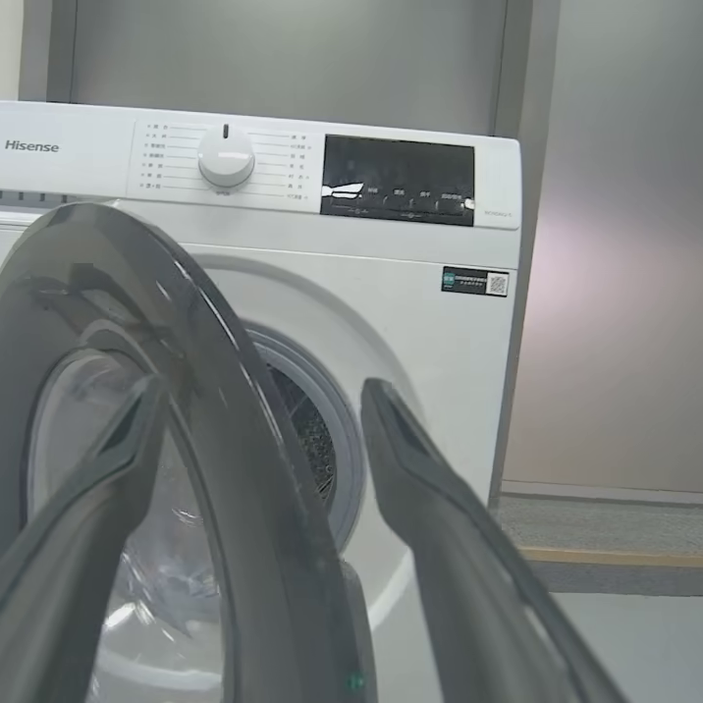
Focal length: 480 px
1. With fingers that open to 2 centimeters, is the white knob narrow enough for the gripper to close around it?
No
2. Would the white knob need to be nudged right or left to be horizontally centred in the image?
Right
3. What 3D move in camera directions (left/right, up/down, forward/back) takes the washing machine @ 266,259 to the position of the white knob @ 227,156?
Left by 3.8 centimeters; up by 9.8 centimeters; back by 1.5 centimeters
